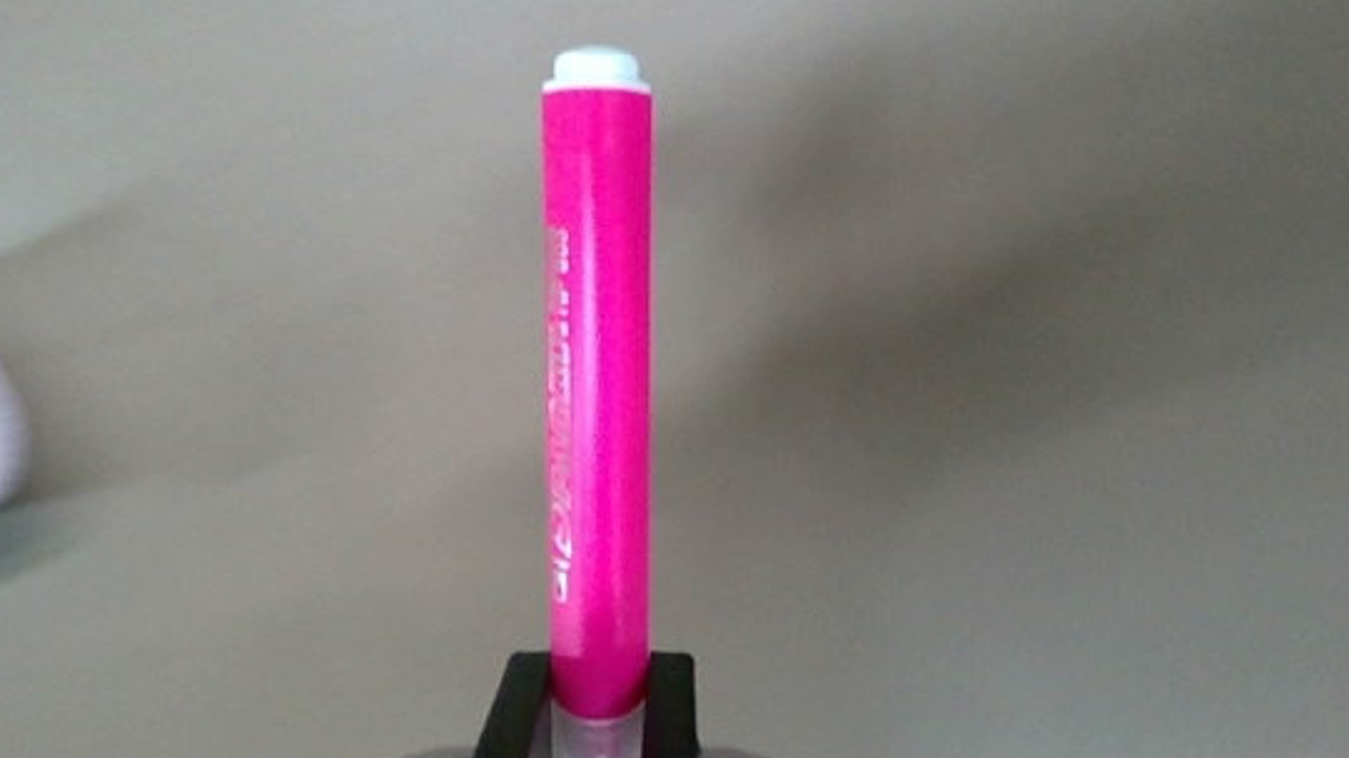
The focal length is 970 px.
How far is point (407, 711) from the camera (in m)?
0.32
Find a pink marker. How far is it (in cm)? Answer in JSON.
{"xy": [597, 98], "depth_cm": 12.6}
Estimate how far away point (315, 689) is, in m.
0.32
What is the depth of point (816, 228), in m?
0.25
